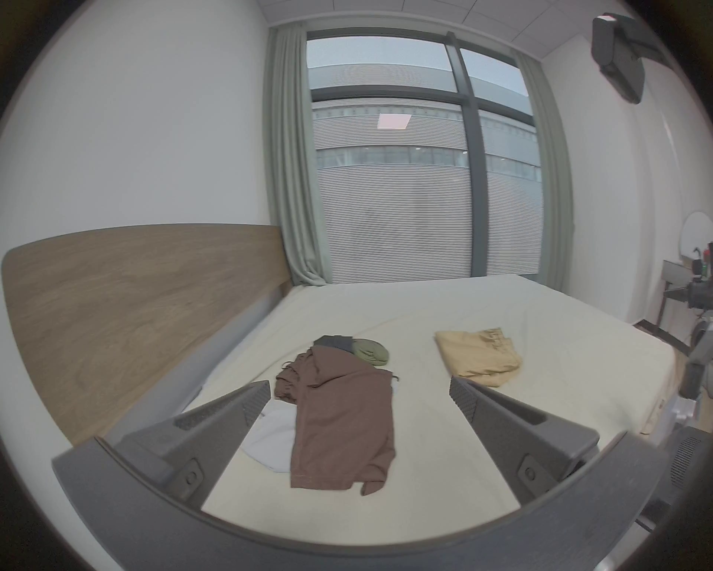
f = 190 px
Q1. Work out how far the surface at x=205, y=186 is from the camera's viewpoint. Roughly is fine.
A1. 0.62 metres

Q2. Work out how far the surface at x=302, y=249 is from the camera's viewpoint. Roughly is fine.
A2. 1.34 metres

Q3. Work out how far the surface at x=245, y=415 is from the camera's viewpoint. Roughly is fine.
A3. 0.07 metres

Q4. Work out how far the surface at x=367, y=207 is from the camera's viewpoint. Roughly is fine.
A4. 1.47 metres

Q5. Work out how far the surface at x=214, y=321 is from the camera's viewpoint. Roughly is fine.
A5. 0.60 metres

